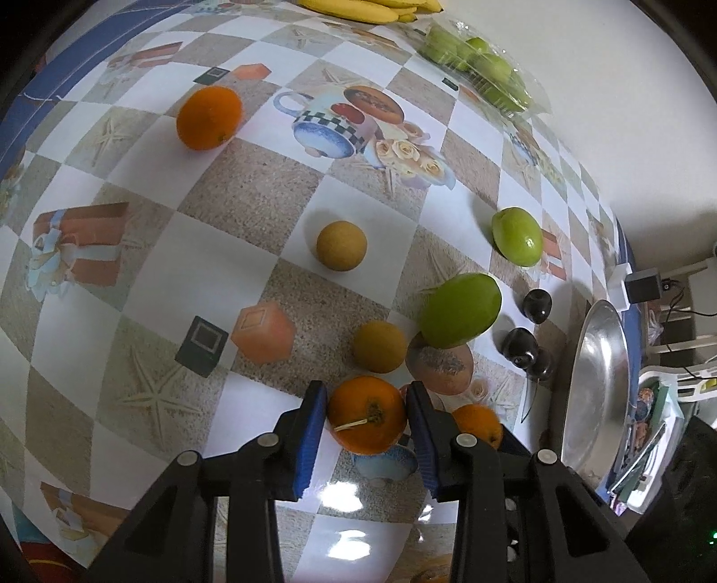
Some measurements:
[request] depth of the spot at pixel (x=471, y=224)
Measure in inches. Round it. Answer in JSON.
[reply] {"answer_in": 7}
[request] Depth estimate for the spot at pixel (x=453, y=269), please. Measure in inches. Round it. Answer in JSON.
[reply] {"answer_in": 7}
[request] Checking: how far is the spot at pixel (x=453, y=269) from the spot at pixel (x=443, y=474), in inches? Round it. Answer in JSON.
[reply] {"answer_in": 5}
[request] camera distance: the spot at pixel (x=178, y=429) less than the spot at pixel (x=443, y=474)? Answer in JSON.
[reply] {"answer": false}
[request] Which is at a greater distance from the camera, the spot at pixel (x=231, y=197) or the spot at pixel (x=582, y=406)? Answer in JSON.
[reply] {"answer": "spot at pixel (x=582, y=406)"}
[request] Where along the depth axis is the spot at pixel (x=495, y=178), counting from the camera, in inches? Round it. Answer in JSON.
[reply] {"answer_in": 8}
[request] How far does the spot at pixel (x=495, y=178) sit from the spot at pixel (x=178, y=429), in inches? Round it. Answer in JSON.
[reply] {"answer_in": 12}
